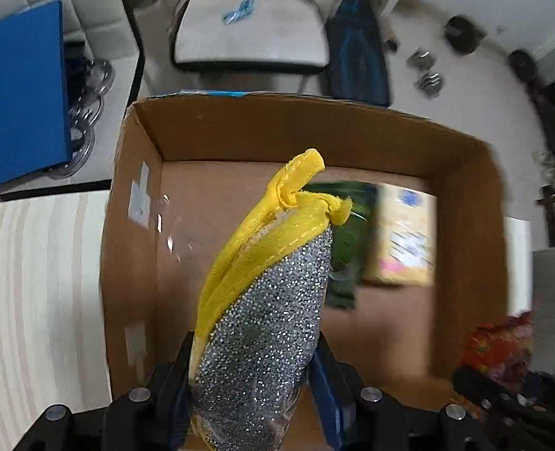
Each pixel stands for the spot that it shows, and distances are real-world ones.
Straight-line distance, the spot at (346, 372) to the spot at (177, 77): 1045 millimetres.
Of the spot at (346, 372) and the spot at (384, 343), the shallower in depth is the spot at (346, 372).
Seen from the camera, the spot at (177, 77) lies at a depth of 884 millimetres.
